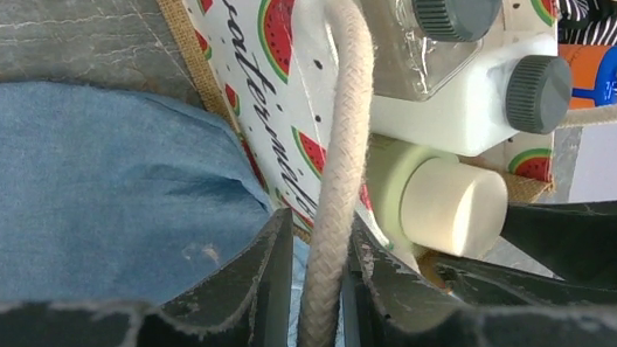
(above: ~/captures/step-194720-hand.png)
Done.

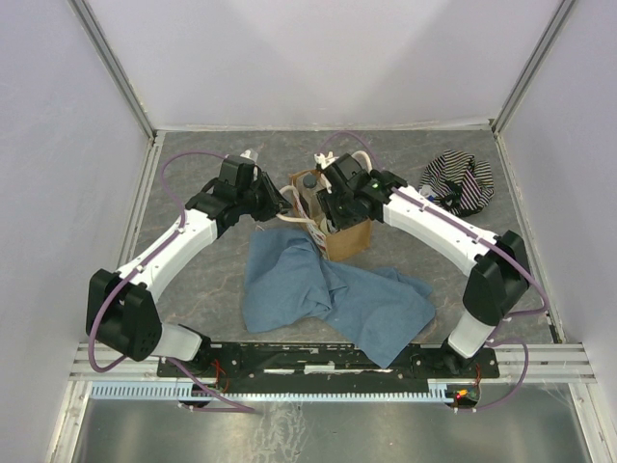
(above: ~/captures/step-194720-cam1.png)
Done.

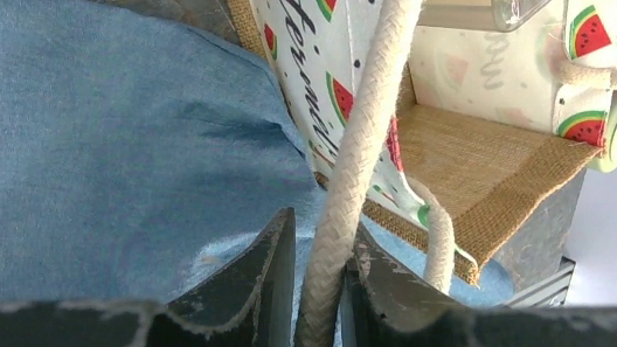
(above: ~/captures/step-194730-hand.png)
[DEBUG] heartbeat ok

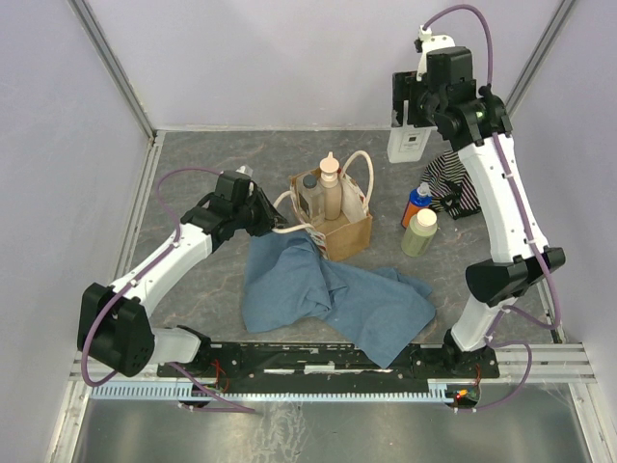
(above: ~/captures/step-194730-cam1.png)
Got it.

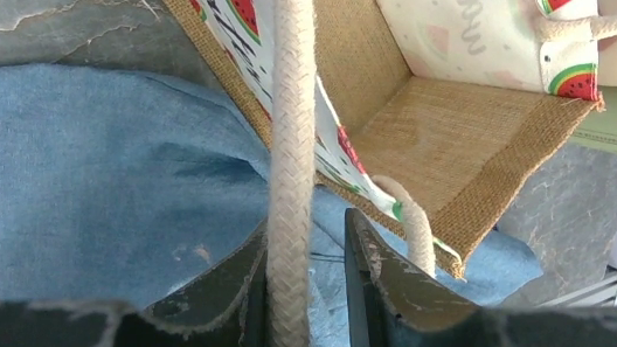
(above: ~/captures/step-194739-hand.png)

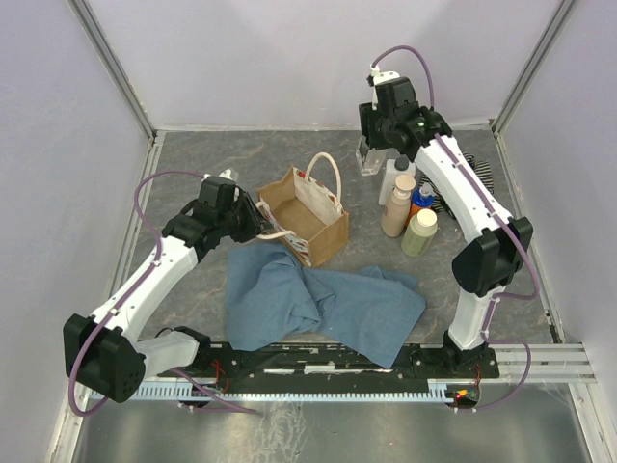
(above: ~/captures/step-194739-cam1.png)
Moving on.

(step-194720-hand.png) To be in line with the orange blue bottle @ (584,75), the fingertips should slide 8.5 inches to the right.
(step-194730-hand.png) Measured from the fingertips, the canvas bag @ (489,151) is 7.2 inches away.
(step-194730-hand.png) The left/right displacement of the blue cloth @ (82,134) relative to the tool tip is 4.5 inches to the left.
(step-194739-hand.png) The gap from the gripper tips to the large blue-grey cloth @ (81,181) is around 6.3 inches.
